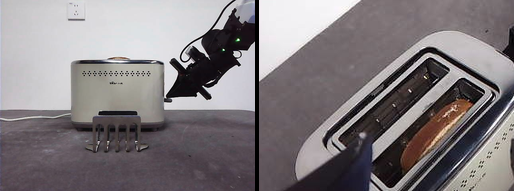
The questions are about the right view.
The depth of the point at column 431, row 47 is 49.4 centimetres.
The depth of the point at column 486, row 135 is 40.3 centimetres.
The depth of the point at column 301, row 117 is 72.9 centimetres.
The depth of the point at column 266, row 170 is 68.2 centimetres.
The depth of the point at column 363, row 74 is 74.4 centimetres.
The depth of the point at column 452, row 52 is 47.8 centimetres.
